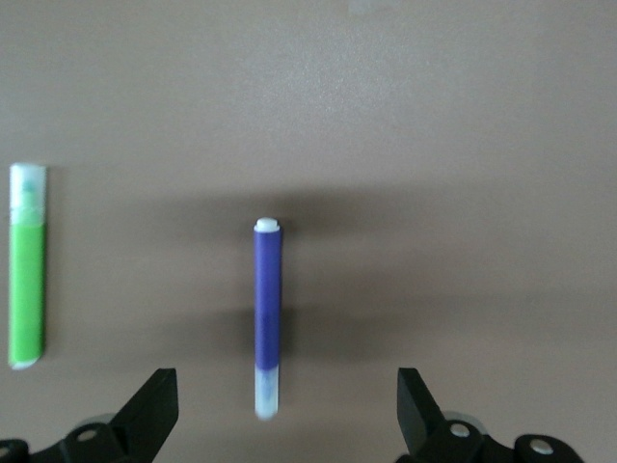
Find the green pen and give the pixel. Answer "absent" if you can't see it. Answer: column 28, row 265
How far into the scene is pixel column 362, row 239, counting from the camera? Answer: The camera is 0.226 m from pixel column 362, row 239.
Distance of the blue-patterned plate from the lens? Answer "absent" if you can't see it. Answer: absent
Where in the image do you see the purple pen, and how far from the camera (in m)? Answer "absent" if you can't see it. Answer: column 267, row 319, 0.231 m
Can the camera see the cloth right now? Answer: no
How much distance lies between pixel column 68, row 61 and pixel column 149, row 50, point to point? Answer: I get 0.046 m.
